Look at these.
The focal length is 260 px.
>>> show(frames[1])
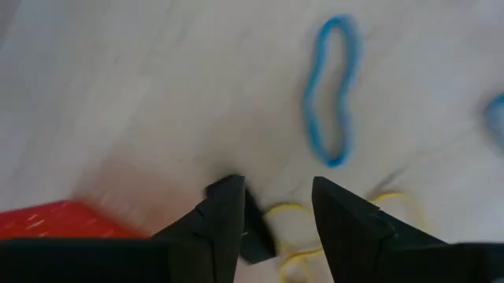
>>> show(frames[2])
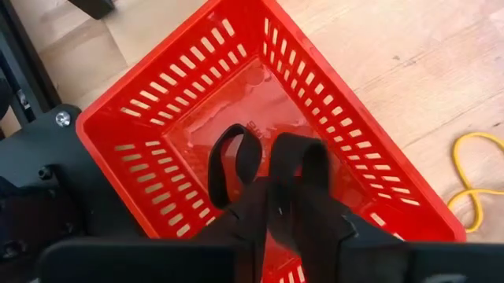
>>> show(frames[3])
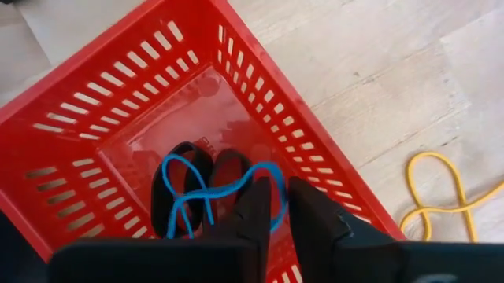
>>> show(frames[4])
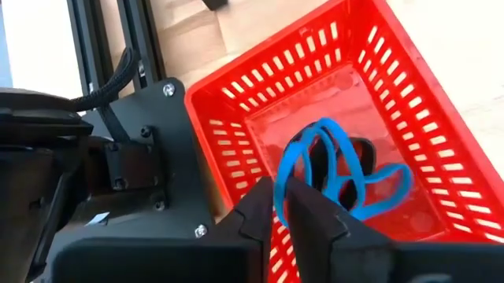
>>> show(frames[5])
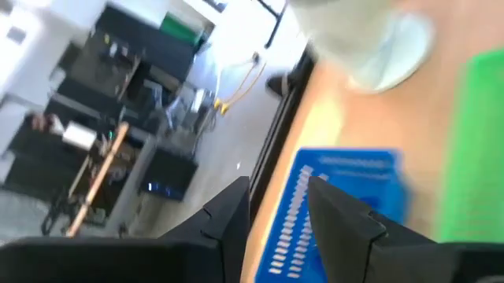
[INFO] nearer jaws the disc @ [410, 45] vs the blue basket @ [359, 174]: the blue basket
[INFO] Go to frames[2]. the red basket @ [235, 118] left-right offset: left by 2.3 cm
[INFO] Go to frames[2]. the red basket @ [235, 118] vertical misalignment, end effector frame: up by 1.3 cm
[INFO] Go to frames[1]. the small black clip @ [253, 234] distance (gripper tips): 5.6 cm
